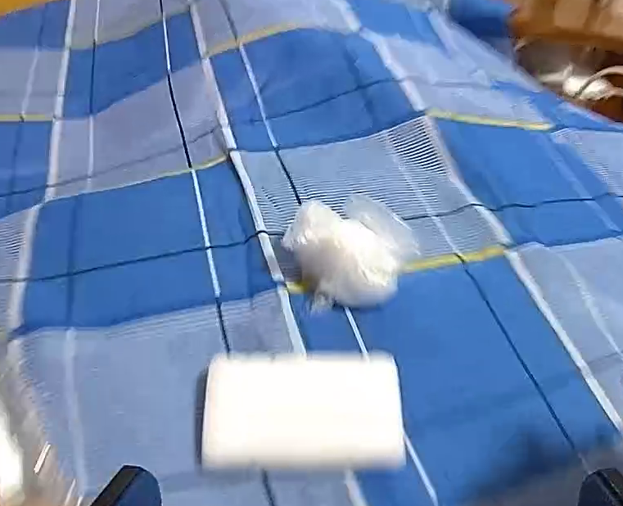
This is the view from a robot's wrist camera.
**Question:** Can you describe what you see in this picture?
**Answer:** A white rectangular block and a crumpled white plastic bundle lie on a blue, white and yellow checked cloth, with gripper tips at the bottom edge.

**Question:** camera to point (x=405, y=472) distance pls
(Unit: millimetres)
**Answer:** 235 mm

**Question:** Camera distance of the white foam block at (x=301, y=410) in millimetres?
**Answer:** 234 mm

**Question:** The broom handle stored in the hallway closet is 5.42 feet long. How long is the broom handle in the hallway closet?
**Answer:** The broom handle is 5.42 feet long.

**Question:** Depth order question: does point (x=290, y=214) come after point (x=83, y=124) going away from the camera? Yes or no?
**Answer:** no

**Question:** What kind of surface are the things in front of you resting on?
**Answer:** A blue plaid cloth

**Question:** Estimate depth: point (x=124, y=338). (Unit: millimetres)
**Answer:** 280 mm

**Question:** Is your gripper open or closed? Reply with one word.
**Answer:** Open

